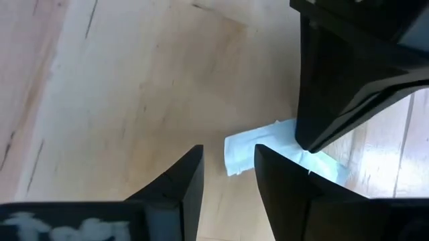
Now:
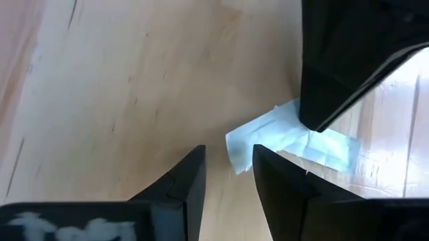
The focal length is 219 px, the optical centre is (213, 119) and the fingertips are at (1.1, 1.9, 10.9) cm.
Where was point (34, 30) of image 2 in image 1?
[54, 40]
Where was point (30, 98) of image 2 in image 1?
[49, 102]
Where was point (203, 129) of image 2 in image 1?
[205, 133]
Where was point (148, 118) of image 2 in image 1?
[156, 122]
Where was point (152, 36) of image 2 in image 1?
[162, 48]
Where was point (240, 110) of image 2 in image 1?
[240, 121]
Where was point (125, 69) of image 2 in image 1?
[136, 78]
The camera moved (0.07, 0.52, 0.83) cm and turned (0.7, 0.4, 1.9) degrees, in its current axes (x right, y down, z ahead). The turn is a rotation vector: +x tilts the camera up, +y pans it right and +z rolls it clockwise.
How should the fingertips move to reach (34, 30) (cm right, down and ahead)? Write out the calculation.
Same point in image 1: (54, 40)
Lens distortion: small
Corrected for the turn = (54, 40) rotated by (-0.7, -0.4, -1.9) degrees = (50, 48)
Disparity in y = 48 - 30 = 18 px
Pixels from centre = 48 - 119 = -71 px
Depth = (focal length * move down - pixels from centre * move ahead) / disparity = (219 * 0.52 - (-71) * 0.83) / 18 = (113.88 - (-58.93)) / 18 = 172.81 / 18 = 9.6 cm
Right of the camera ~ -8.0 cm
Down from the camera ~ -4.0 cm
From the fingertips = (right, down, depth) - fingertips = (-8.0, -4.0, 9.6) - (1.1, 1.9, 10.9) = (-9.1, -5.9, -1.3) cm
Between the fingers? no
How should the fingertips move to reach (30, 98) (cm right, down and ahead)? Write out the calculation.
Same point in image 1: (49, 102)
Lens distortion: small
Corrected for the turn = (49, 102) rotated by (-0.7, -0.4, -1.9) degrees = (46, 110)
Disparity in x = 46 - 30 = 16 px
Pixels from centre = 46 - 213 = -167 px
Depth = (focal length * move right - pixels from centre * move ahead) / disparity = (219 * 0.07 - (-167) * 0.83) / 16 = (15.33 - (-138.61)) / 16 = 153.94 / 16 = 9.6 cm
Right of the camera ~ -8.2 cm
Down from the camera ~ -1.0 cm
From the fingertips = (right, down, depth) - fingertips = (-8.2, -1.0, 9.6) - (1.1, 1.9, 10.9) = (-9.3, -2.9, -1.3) cm
Between the fingers? no
